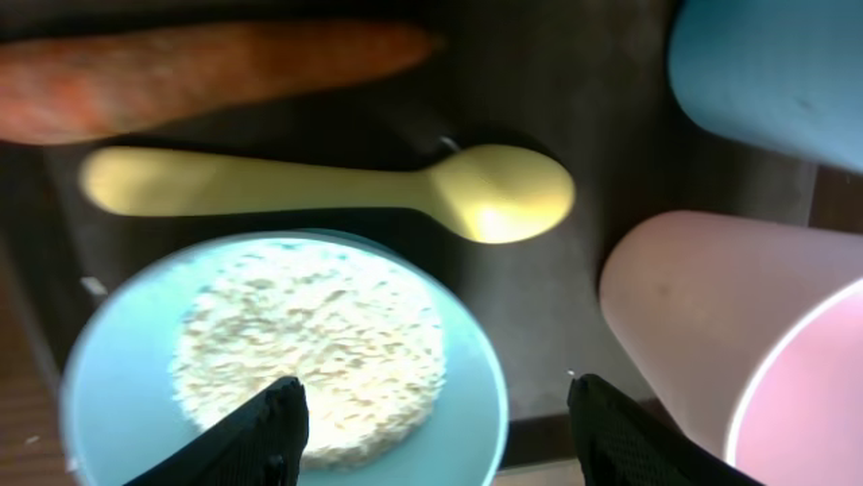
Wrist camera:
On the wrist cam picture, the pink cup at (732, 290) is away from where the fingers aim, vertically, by 0.017 meters up.
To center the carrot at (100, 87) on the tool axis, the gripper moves 0.089 meters to the left and 0.059 meters up.
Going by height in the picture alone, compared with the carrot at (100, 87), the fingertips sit lower.
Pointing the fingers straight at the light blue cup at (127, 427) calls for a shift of 0.089 meters to the left and 0.032 meters down.
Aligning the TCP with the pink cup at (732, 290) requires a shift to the right.
